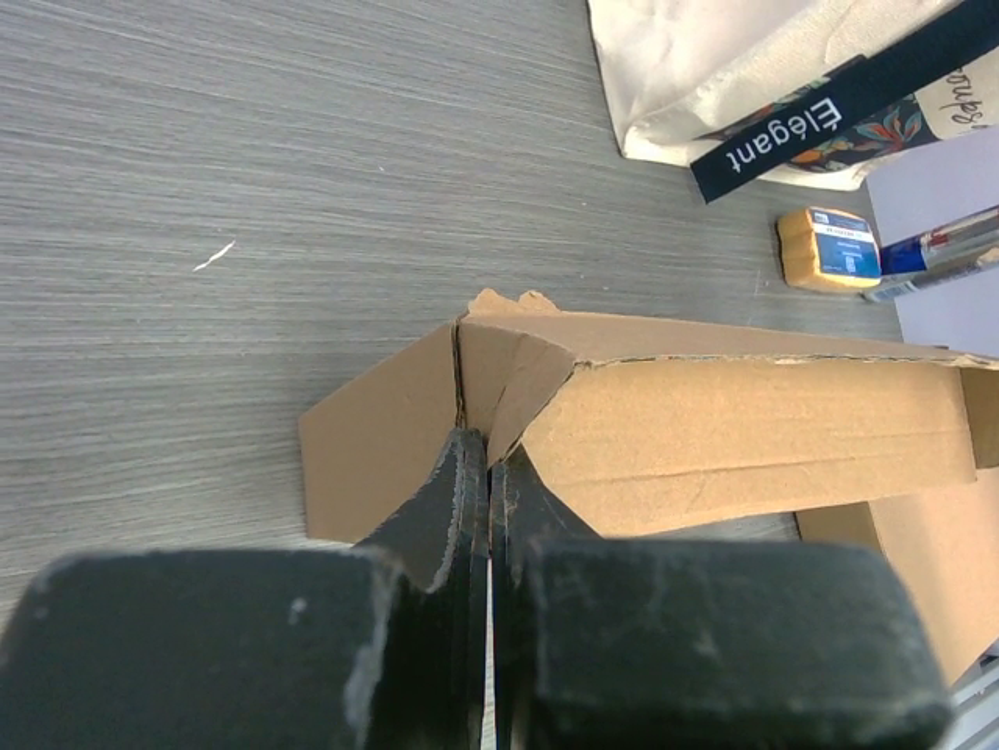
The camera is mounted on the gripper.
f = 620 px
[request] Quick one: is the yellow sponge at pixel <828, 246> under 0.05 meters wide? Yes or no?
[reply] No.
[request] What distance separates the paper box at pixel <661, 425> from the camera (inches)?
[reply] About 7.9 inches.
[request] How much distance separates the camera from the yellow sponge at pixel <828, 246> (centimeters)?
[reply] About 54.2 centimeters.
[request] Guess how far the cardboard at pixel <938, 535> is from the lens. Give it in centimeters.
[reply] About 47.8 centimeters.
